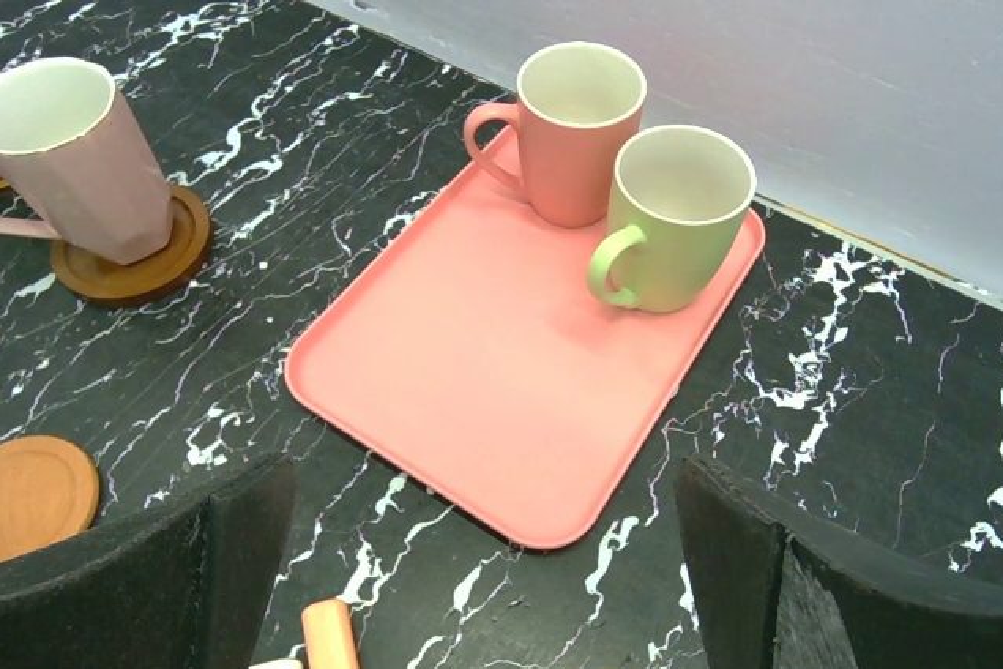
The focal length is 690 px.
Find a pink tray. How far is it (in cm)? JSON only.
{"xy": [499, 379], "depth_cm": 44.1}
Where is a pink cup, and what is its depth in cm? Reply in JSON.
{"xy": [21, 109], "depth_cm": 40.6}
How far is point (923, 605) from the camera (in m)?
0.064
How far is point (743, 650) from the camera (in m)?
0.107
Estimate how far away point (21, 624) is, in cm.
6.7
